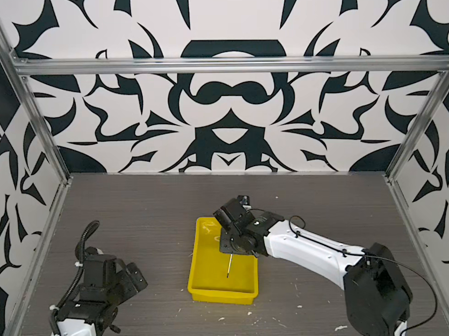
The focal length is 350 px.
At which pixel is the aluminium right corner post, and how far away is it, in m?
(440, 89), 0.996 m
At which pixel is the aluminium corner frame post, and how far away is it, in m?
(40, 125), 1.094 m
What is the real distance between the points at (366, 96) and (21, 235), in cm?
111.2
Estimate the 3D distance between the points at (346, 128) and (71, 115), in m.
0.888
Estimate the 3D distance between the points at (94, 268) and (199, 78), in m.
0.639
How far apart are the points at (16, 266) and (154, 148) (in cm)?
56.1
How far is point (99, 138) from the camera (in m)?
1.178
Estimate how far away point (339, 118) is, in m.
1.122
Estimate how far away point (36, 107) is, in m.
1.052
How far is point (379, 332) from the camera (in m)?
0.522
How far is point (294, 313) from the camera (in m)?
0.910
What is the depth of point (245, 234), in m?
0.705
